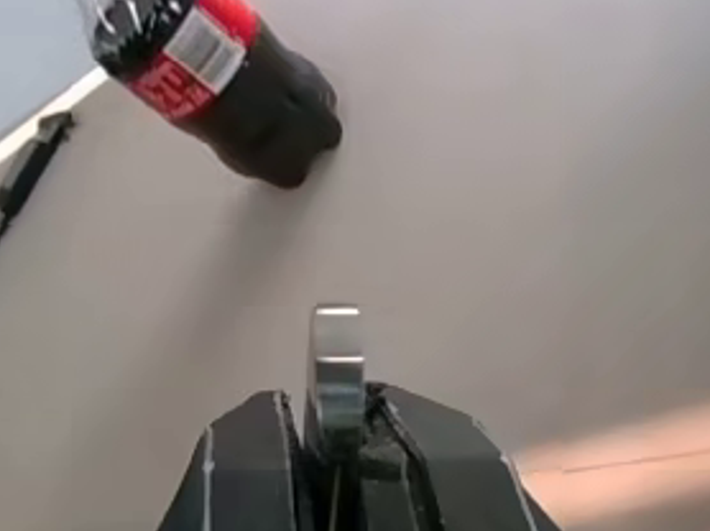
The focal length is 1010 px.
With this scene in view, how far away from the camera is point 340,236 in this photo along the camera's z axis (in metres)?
0.439

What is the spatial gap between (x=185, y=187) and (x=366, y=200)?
0.150m

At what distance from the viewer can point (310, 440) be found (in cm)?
8.6

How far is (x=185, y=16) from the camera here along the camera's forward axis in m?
0.417

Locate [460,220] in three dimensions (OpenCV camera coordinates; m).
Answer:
(0.039, -0.016, 0.392)

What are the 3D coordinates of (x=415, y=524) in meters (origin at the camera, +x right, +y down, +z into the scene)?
(0.004, 0.019, 0.072)

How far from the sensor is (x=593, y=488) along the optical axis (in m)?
0.295

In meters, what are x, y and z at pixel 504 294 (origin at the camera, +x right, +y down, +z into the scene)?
(0.050, 0.011, 0.357)

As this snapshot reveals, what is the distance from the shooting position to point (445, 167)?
415 millimetres

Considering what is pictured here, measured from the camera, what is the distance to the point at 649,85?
0.365 meters

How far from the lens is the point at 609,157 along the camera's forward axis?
1.182ft

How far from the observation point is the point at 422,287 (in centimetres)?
38.7

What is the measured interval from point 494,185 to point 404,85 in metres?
0.095

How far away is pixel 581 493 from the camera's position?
29.7cm
